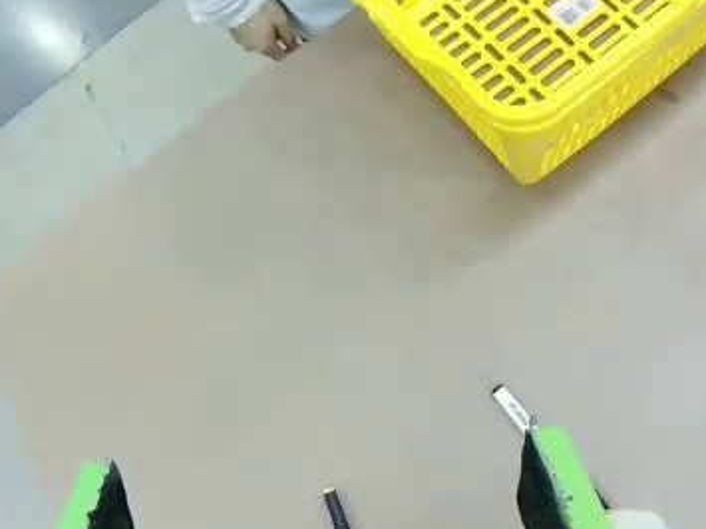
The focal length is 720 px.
In the real scene, the surface at column 555, row 10 and the surface at column 663, row 209 are separated by 19 centimeters, point to point.
Looking through the camera, the surface at column 663, row 209 is about 51 centimeters away.
The surface at column 478, row 506 and the surface at column 24, row 480 are 138 centimeters apart.
In this image, the depth of the surface at column 454, row 301 is roughly 53 centimeters.
A string stretched from the surface at column 454, row 301 to the surface at column 144, row 358 would measure 25 centimeters.
In the comparison between the surface at column 555, row 10 and the surface at column 24, row 480, the closer to the camera is the surface at column 555, row 10.
